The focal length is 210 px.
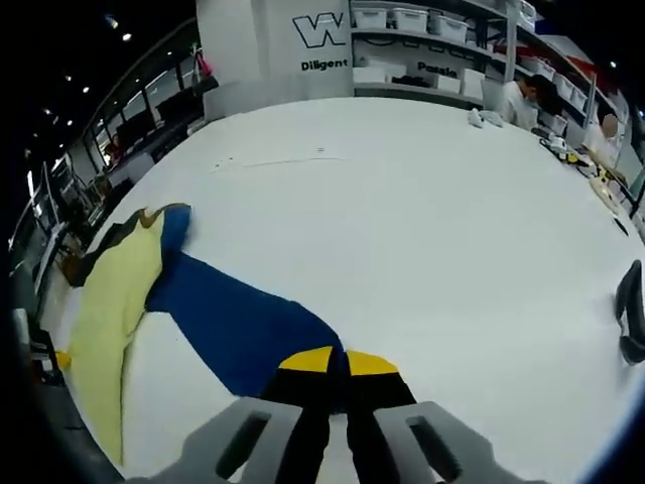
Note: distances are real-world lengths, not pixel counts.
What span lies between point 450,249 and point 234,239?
238mm

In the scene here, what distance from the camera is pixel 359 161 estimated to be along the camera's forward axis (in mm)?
314

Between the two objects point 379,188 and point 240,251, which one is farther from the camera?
point 379,188

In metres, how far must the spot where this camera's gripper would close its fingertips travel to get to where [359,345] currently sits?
0.025

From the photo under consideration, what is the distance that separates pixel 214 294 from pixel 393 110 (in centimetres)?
67.7

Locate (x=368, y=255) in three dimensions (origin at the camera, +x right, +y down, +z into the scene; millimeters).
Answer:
(31, 3, 198)

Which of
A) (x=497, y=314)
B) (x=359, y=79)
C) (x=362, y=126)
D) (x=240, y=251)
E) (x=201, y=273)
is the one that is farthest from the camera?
(x=359, y=79)

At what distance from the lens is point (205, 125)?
165.5cm

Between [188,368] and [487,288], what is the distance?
0.284 metres

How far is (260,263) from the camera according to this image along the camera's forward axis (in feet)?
0.667

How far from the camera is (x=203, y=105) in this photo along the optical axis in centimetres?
164.3

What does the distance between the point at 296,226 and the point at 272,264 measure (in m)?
0.054

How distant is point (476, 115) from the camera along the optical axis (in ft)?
1.502

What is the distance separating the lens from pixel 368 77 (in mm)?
1343

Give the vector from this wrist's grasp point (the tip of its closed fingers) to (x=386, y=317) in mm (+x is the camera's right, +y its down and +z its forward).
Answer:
(29, -5, 31)

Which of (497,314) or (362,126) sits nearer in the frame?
(497,314)

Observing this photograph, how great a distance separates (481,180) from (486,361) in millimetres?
277

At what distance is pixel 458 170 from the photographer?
0.289 meters

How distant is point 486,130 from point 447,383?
2.335 ft

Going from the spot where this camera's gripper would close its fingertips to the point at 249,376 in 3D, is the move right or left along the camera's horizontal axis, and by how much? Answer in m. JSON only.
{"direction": "left", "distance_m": 0.070}

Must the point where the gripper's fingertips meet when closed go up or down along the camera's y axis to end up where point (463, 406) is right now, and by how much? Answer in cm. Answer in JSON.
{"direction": "down", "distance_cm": 5.7}

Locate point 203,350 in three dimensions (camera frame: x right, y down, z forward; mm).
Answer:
(-109, 81, 137)

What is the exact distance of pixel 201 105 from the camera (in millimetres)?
1662

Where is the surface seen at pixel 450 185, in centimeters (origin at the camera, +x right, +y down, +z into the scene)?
(16.8, -9.8, 26.3)

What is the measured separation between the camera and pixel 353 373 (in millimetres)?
81

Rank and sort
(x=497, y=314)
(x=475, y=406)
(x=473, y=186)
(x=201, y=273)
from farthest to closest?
(x=473, y=186) > (x=201, y=273) > (x=497, y=314) > (x=475, y=406)

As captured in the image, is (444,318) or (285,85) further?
(285,85)
